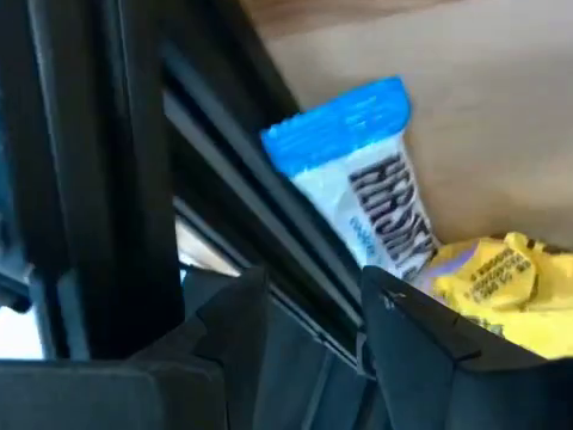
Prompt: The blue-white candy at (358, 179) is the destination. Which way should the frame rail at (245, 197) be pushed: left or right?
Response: right

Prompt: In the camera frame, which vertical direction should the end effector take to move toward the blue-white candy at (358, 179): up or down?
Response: up

